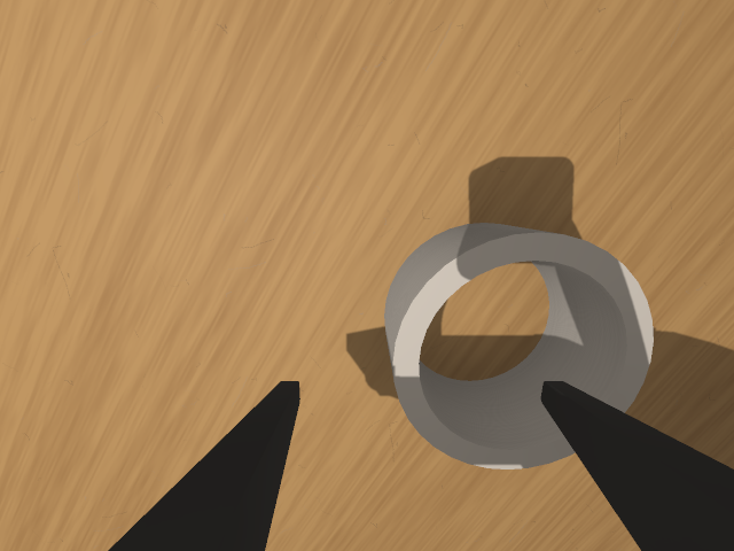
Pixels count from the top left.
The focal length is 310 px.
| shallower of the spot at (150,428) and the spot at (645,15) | the spot at (645,15) |
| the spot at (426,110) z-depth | 13.7 cm |
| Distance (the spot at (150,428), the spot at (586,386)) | 22.1 cm |
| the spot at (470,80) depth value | 13.4 cm |
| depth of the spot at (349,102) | 13.5 cm |
